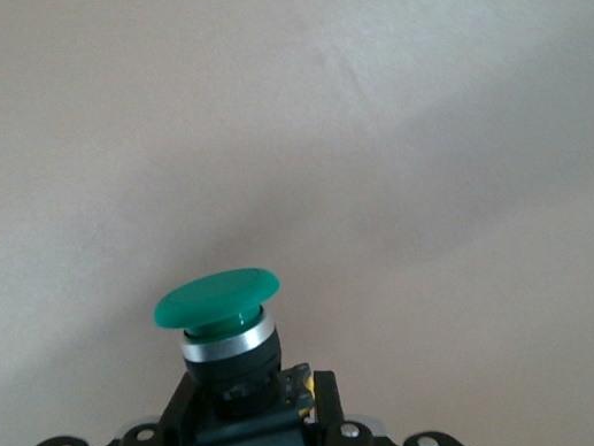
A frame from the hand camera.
Along the viewing direction, how far away is the spot at pixel (228,210)? (Unit: cm)
Answer: 27.0
How far does the camera sit from the button seen at (218,320)? (Unit: cm)
Answer: 13.1
Which of the spot at pixel (292,67) and the spot at pixel (132,423) is the camera farther from?
Answer: spot at pixel (132,423)
Okay, the spot at pixel (424,0) versus the spot at pixel (54,302): which one's closer to the camera?
Answer: spot at pixel (424,0)
depth from camera for the spot at pixel (223,154)
(Unit: cm)
Answer: 26.2
